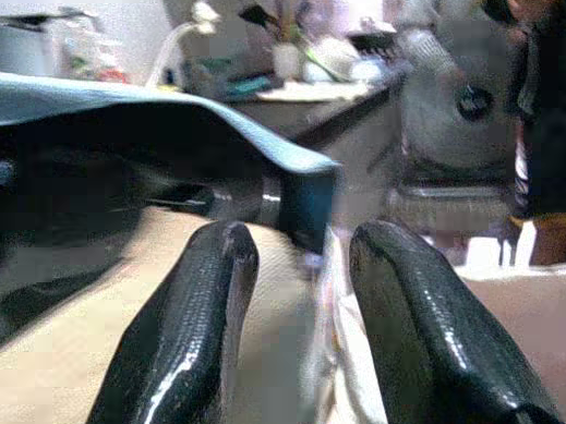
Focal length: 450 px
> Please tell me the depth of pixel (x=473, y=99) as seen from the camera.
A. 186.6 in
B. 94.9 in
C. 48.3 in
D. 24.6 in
C. 48.3 in
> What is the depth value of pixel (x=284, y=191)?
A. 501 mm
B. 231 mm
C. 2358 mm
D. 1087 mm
B. 231 mm
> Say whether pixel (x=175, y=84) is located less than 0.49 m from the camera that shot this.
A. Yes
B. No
B. No
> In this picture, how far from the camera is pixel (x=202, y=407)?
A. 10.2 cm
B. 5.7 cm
B. 5.7 cm
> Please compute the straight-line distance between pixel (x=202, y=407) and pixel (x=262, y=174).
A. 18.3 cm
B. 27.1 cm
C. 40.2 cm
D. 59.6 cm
A. 18.3 cm
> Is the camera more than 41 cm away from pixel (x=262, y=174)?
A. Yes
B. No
B. No
